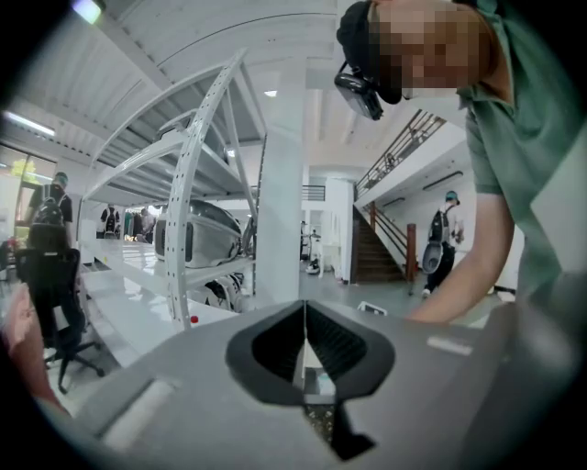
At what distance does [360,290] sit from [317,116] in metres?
6.023

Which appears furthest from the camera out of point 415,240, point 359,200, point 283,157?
point 359,200

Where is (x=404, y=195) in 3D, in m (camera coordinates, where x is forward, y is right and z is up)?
(3.837, 3.408, 1.288)

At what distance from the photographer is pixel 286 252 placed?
0.662m

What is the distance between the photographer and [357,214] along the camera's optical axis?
5.148 meters

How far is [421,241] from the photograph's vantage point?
328.1 cm

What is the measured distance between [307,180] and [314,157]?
121.6cm

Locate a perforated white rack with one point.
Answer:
[198, 164]

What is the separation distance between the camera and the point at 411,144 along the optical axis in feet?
7.824

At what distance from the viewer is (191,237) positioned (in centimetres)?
44.4

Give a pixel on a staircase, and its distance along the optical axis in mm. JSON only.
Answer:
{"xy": [382, 249], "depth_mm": 3494}

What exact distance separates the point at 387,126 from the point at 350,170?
2.610m

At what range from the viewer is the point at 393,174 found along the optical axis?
3112mm

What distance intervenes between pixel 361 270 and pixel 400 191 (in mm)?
2788

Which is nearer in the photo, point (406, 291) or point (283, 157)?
point (283, 157)

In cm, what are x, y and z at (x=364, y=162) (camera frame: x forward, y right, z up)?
(599.4, 317.7, 359.3)

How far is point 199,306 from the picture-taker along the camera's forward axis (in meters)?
0.841

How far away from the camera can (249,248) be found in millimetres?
674

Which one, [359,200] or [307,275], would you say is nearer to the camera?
[307,275]
